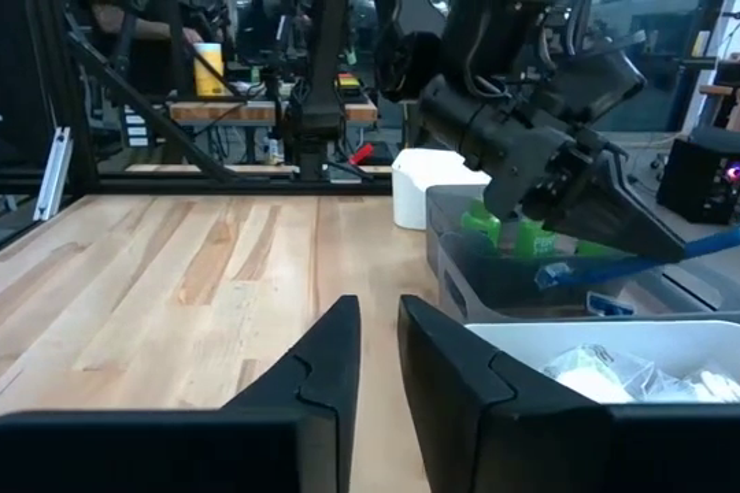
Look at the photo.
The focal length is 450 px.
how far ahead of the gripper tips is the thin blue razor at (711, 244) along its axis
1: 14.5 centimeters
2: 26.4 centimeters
1

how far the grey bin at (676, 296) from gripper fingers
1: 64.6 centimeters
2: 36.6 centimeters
2

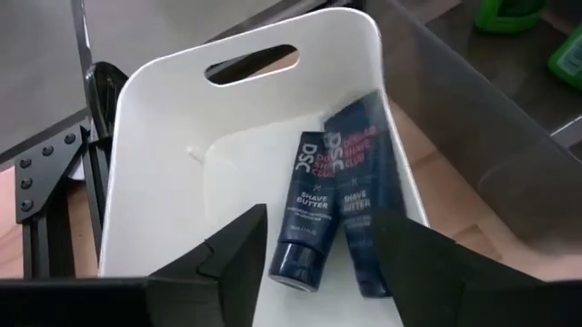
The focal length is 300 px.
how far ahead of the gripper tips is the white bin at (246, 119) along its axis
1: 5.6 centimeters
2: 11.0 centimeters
2

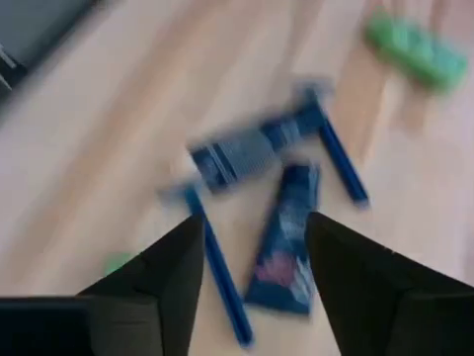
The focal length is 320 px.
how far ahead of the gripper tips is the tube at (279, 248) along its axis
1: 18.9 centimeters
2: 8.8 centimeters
2

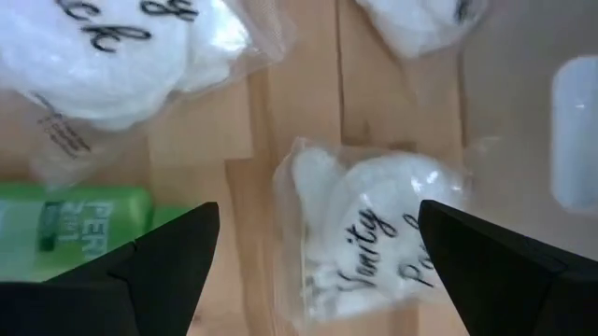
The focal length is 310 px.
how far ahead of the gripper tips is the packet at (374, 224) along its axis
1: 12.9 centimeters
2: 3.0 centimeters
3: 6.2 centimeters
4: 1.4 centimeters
2

